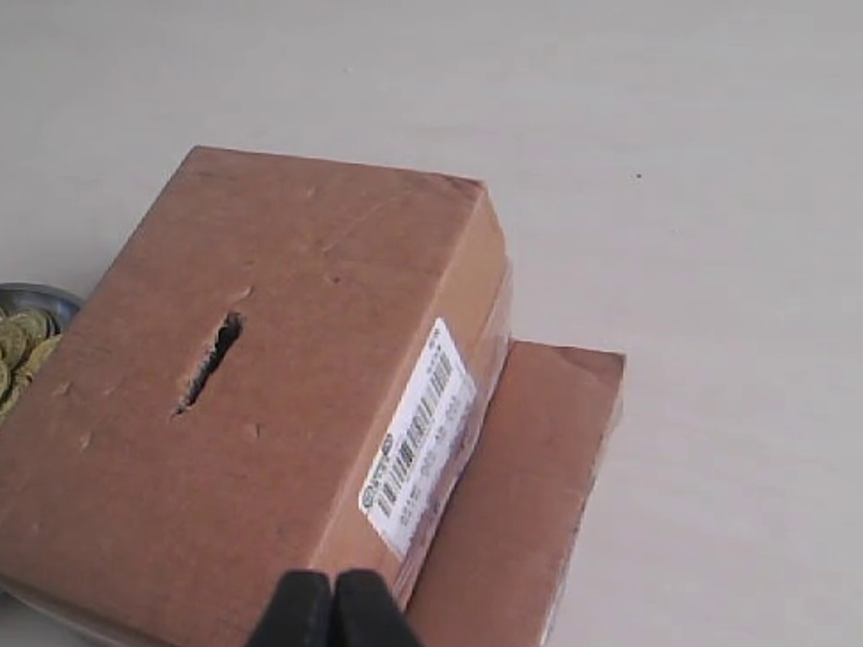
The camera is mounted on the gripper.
<question>Could a parallel gripper set to 12 cm close around the brown cardboard box near (221, 431)? True or false?</question>
<answer>false</answer>
<question>Where along the depth axis is the white barcode label near (427, 425), counting from the camera? Report lengths in cm. Answer in a sentence.</question>
<answer>It's roughly 30.5 cm from the lens.</answer>
